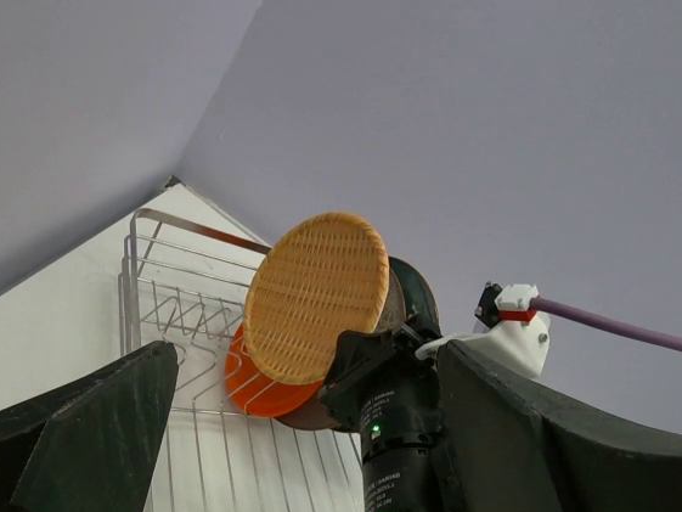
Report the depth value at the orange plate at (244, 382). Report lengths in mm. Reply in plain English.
The camera depth at the orange plate at (244, 382) is 515 millimetres.
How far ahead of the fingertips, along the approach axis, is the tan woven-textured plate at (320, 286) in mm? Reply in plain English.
The approach-axis offset between the TCP and the tan woven-textured plate at (320, 286) is 225 millimetres.
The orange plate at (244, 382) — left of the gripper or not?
yes
